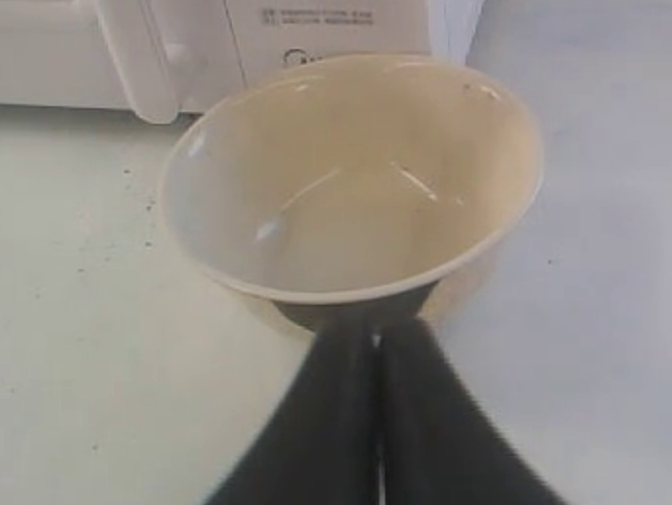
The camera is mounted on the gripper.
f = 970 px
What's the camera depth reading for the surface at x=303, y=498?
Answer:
The depth is 8.0 cm.
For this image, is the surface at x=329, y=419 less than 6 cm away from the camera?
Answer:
no
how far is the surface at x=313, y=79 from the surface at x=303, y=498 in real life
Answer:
I get 29.0 cm.
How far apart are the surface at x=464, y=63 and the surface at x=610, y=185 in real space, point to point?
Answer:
About 10.8 cm, straight-line.
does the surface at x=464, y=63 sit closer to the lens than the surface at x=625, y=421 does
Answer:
no
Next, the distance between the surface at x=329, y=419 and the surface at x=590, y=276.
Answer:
About 26.7 cm, straight-line.
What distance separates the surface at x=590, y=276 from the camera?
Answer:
I'd say 34.3 cm.
